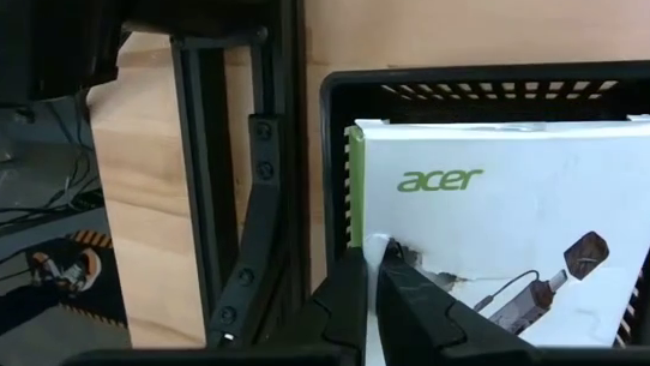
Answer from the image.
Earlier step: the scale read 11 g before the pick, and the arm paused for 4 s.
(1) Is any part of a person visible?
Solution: Yes, someone's feet and lower leg are visible at the lower left.
(2) Pixel [167, 247] or pixel [488, 186]: which one is nearer the camera?
Solution: pixel [488, 186]
(3) What is the distance between the camera and pixel [380, 329]? Roughly is fine.
Solution: 4 inches
(4) Determine whether pixel [193, 253] or the white printed packet at pixel [524, 208] is closer to the camera.
Solution: the white printed packet at pixel [524, 208]
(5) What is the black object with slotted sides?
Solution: A plastic basket
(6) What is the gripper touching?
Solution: It appears to be gripping the torn edge of a white box with a green side.
(7) Estimate the camera's range to the black bin at pixel [500, 82]. Roughly is fine.
Solution: 5 inches
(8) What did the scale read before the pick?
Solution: The scale read 11 g before the pick.
